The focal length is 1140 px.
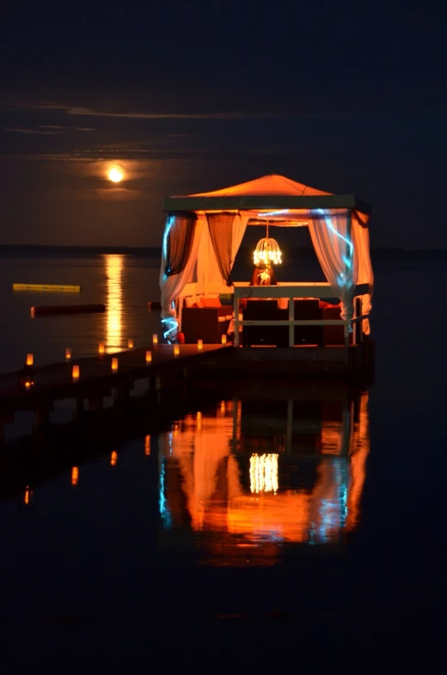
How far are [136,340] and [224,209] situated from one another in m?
9.39

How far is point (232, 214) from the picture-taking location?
18453 millimetres

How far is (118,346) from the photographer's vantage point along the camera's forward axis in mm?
24203

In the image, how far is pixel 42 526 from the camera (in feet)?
27.3

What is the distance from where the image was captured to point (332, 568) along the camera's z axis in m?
7.32

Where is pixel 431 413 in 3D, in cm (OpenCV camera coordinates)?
(279, 101, 1530)

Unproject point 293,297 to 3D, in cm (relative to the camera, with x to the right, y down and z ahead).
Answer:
(106, -61, 1720)

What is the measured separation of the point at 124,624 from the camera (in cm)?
628

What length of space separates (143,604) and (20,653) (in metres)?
0.94

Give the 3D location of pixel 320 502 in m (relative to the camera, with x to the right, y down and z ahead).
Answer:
(0.77, 1.32, 9.12)

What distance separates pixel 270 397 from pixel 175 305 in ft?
12.1

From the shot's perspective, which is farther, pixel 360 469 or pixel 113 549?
pixel 360 469

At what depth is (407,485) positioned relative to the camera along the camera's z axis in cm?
1017

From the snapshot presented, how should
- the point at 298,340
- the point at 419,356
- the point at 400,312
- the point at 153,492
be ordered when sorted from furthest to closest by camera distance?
the point at 400,312 → the point at 419,356 → the point at 298,340 → the point at 153,492

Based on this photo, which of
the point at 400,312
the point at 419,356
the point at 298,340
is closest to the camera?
the point at 298,340

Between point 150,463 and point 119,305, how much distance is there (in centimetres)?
3308

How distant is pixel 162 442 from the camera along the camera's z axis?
12.1 metres

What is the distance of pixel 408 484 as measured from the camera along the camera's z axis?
10.2 m

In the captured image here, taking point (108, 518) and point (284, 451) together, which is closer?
point (108, 518)

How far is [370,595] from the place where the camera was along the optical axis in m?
6.86

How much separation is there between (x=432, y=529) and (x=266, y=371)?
8.83m

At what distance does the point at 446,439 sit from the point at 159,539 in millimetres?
5803
